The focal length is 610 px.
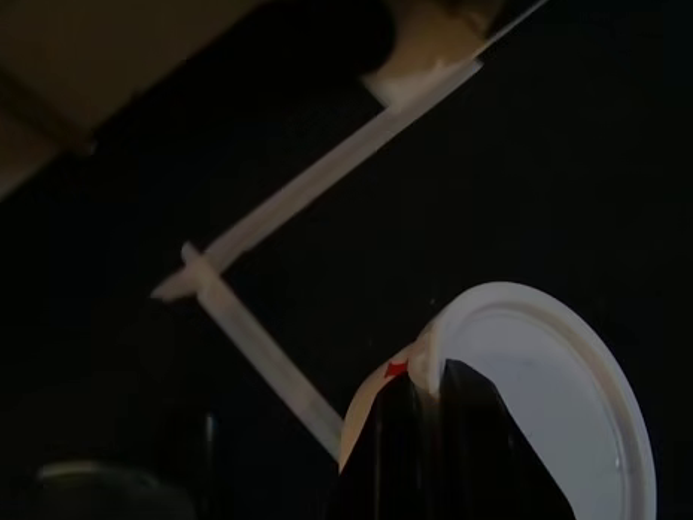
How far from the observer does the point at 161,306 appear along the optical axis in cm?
66.8

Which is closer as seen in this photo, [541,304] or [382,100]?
[541,304]

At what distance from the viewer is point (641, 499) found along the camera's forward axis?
0.432ft

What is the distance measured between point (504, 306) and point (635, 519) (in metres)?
0.056

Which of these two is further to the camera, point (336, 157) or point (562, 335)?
point (336, 157)

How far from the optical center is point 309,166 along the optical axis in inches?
27.36

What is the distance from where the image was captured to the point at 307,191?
69.1 cm

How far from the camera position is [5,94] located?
557 mm

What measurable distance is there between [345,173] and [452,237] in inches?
5.62

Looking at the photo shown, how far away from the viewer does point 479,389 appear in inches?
3.51

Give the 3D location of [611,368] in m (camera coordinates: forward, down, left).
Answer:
(0.138, 0.025, -0.062)

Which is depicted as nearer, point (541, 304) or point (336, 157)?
point (541, 304)

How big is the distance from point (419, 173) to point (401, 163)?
0.078 ft

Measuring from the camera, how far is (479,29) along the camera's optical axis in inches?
27.49

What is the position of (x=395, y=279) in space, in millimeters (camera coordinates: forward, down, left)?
(681, 22, -56)

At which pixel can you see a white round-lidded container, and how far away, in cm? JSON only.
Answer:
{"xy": [573, 425], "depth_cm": 13.4}

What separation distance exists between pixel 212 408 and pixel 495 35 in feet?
1.780

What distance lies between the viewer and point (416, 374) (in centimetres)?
9.8
